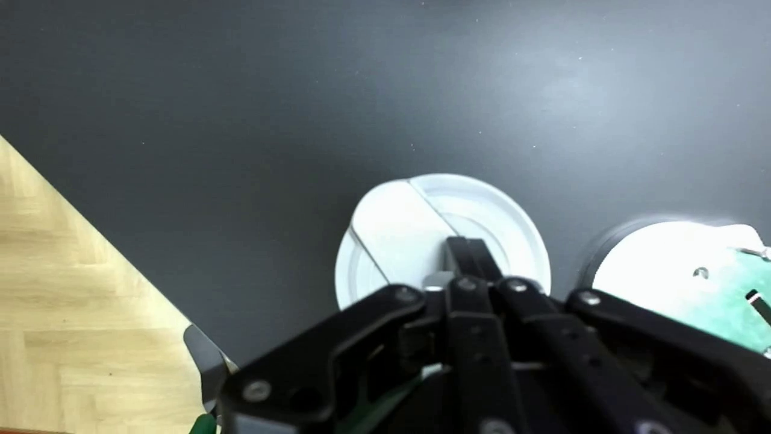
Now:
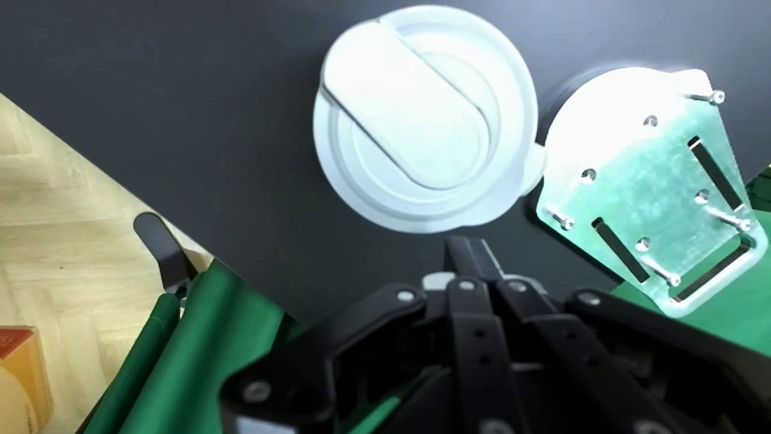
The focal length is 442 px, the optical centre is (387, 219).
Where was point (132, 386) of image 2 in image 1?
out of view
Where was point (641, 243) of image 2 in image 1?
hidden
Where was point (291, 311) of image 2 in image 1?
out of view
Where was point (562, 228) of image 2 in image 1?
hidden
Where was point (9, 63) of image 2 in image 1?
[110, 207]
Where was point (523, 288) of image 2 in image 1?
on the gripper
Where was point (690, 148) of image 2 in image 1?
[749, 302]
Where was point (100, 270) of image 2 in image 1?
[145, 379]
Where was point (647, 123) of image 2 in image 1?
[697, 274]
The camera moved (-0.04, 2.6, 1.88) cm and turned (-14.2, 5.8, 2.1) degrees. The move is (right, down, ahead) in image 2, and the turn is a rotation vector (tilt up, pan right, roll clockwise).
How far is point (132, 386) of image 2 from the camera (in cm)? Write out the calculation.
Same point in image 1: out of view, so can't triangulate
Depth by eye ≈ 57.7 cm
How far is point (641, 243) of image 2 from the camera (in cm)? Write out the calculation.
Same point in image 1: hidden, so can't triangulate
Depth by eye ≈ 44.3 cm
